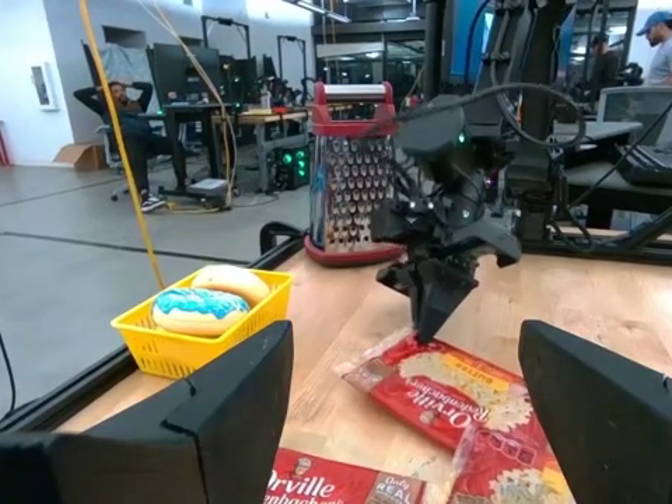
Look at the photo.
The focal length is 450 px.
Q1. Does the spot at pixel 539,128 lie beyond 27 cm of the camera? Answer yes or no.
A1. Yes.

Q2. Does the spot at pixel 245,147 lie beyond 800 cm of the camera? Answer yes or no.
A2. No.

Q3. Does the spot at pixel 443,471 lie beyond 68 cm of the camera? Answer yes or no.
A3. No.

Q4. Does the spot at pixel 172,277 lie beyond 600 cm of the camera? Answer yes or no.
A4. No.

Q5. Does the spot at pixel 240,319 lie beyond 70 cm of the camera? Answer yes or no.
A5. No.

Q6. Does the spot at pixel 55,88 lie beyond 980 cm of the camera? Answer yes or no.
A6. No.

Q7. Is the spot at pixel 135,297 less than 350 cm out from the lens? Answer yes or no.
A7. Yes.

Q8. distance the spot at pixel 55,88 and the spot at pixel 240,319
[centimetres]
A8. 619 cm.

